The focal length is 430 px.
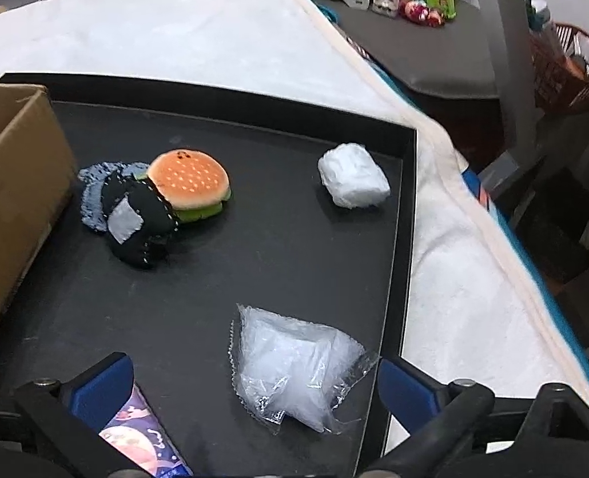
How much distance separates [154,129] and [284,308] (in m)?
0.20

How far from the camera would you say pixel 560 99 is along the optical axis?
18.26 inches

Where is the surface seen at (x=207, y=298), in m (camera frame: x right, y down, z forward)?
(-0.054, 0.037, 0.260)

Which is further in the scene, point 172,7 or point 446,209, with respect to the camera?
point 172,7

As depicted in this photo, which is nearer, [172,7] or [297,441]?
[297,441]

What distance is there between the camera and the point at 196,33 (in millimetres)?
485

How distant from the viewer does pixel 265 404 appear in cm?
20.1

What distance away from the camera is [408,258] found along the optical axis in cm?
25.3

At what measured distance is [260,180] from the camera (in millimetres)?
321

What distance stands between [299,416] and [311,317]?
0.237ft

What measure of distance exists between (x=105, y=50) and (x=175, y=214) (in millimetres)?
344

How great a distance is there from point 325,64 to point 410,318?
0.30 m

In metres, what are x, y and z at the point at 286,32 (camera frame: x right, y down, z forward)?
(-0.006, -0.256, 0.486)

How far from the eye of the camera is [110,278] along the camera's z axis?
0.854 ft

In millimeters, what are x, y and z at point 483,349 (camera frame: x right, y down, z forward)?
(124, 70, 251)

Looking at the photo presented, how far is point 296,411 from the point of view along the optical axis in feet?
0.65

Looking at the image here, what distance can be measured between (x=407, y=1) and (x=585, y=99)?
0.35 metres

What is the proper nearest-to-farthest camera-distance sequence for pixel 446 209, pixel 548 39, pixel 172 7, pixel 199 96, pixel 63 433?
pixel 63 433 < pixel 446 209 < pixel 199 96 < pixel 548 39 < pixel 172 7

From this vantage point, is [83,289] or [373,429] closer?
[373,429]

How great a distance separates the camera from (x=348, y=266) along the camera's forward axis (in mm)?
282

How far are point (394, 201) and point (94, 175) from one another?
0.23 meters

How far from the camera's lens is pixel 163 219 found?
0.25 metres

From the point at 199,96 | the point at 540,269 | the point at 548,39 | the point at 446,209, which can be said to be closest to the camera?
the point at 446,209
